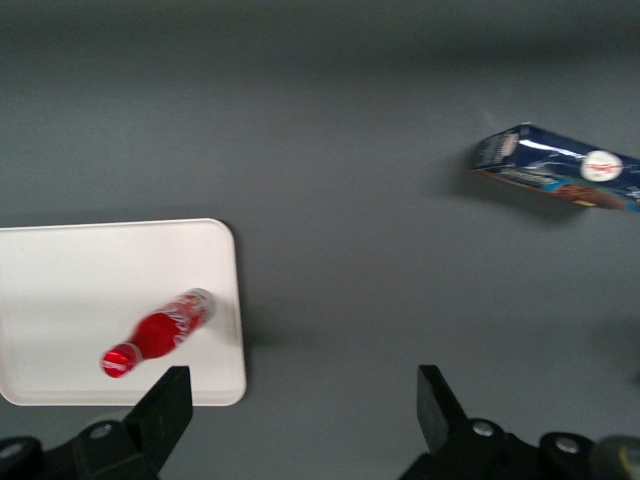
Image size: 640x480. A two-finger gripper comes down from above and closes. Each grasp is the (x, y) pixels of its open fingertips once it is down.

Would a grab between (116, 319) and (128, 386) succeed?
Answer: Yes

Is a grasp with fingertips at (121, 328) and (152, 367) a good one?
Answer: Yes

